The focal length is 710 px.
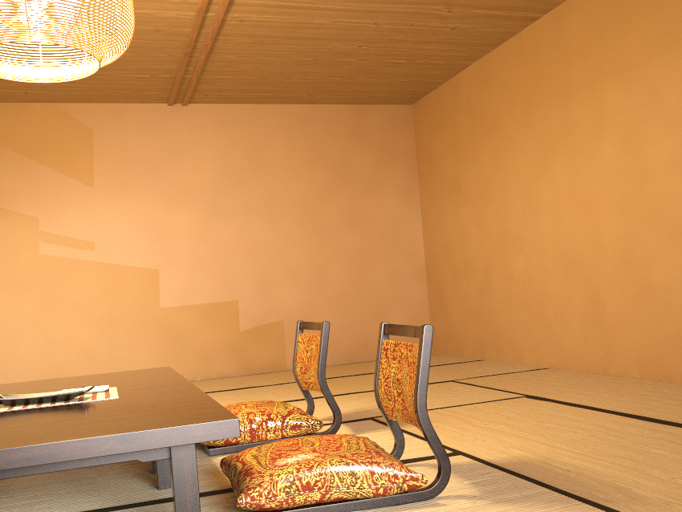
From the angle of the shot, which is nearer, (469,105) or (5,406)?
(5,406)

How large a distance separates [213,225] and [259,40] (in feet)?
6.37

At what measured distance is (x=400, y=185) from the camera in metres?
7.10

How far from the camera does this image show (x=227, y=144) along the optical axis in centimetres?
657

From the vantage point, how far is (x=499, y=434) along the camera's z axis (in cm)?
307

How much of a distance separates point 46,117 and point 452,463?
493 centimetres

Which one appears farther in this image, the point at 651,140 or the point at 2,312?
the point at 2,312

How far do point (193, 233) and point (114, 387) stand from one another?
3.63 m

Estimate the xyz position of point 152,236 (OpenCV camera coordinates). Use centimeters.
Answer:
(-167, -17, 629)

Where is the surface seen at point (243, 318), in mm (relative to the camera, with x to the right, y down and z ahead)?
(-895, 571, 6492)

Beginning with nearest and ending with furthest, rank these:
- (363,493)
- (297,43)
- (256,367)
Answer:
(363,493)
(297,43)
(256,367)

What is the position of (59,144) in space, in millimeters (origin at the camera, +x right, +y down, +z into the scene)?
(-2409, -950, 6102)

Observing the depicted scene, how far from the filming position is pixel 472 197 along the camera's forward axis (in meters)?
6.18

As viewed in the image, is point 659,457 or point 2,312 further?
point 2,312

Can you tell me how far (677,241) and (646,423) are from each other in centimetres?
139

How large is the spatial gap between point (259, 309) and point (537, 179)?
274 cm

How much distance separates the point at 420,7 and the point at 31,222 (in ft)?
11.9

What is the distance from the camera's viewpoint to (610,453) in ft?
8.52

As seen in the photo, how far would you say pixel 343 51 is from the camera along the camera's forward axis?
5.48m

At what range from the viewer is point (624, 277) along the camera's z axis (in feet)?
14.6

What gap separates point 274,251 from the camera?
6634mm

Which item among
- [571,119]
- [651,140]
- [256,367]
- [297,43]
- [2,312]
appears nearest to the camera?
[651,140]

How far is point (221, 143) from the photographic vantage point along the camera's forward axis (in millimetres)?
6557
